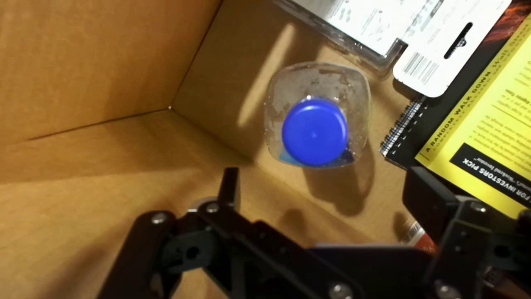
If both were identical tools, which would look larger to this wrist camera, the yellow book or the blue cap at (314,126)?
Answer: the blue cap
If the gripper were lined up over the blue cap at (314,126) but meant to reach the yellow book, which way should it shift in the image, right or left?
Answer: right
If a spotlight sweeping sideways lit the yellow book first and then the blue cap at (314,126), which way was it moving, left or right?
Answer: left
A robot reported the yellow book as the less distant object compared with the blue cap at (314,126). Was that report accurate?
Answer: no
If this photo were printed and then turned round through a full circle, which side would the box at (135,77) be on, right or left?
Answer: left
